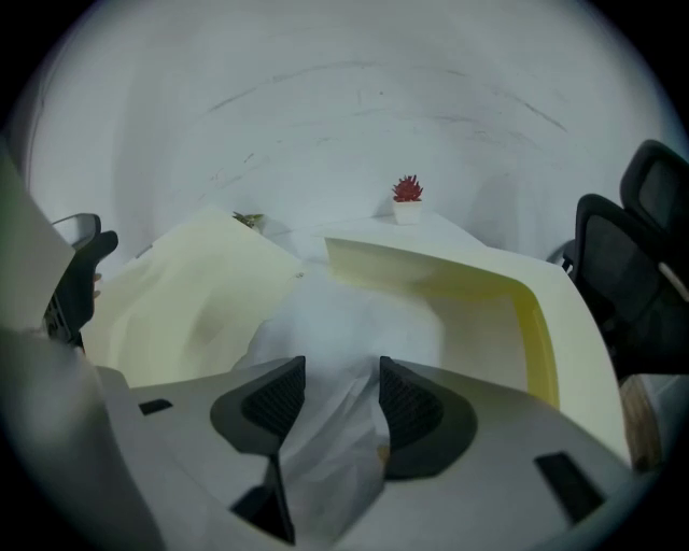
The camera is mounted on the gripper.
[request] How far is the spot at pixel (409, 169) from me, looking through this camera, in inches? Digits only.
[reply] 11.0
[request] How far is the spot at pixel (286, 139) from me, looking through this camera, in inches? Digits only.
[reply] 9.2
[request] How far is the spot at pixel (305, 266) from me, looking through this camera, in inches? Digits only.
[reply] 8.5
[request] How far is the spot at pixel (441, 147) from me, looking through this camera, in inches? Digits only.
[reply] 9.8
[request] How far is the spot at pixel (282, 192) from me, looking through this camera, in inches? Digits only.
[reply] 11.6
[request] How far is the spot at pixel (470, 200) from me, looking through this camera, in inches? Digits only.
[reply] 12.3
